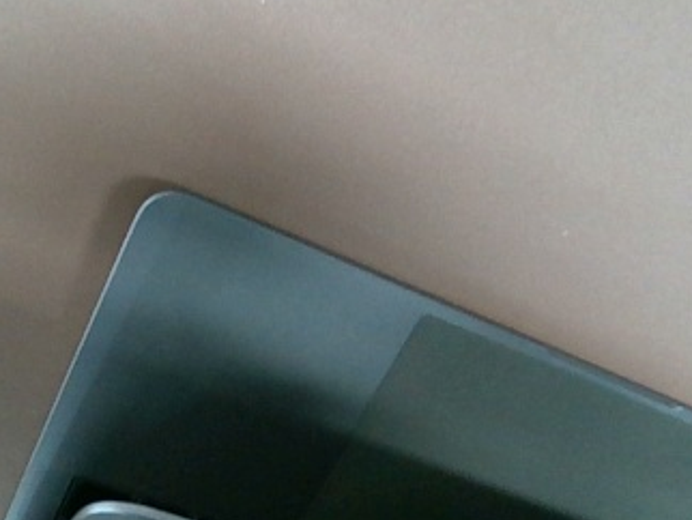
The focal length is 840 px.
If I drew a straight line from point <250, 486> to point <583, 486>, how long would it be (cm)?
11.1 centimeters
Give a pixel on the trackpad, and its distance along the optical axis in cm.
<519, 456>, 26.7 centimeters
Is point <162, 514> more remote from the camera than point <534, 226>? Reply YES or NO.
NO
